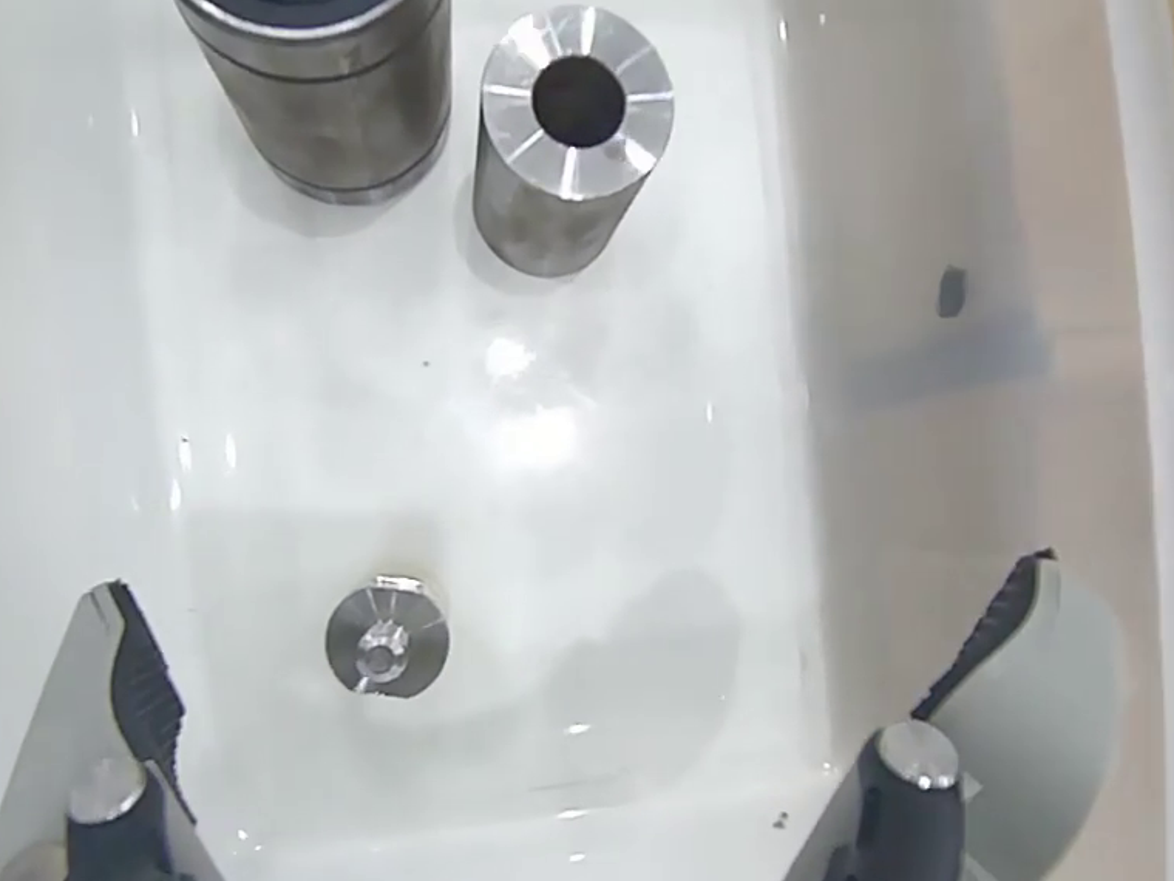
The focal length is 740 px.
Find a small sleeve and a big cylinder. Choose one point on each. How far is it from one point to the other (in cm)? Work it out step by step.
Small sleeve: at (570, 152), depth: about 14.1 cm
Big cylinder: at (325, 47), depth: about 12.2 cm
Offset across the image: about 4.3 cm
Depth offset = 14.1 - 12.2 = 1.9 cm
Straight-line distance = sqrt(offset across the image^2 + depth offset^2) = sqrt(4.3^2 + 1.9^2) = 4.7 cm
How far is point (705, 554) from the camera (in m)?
0.200
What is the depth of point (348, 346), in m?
0.187
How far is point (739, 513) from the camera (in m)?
0.200
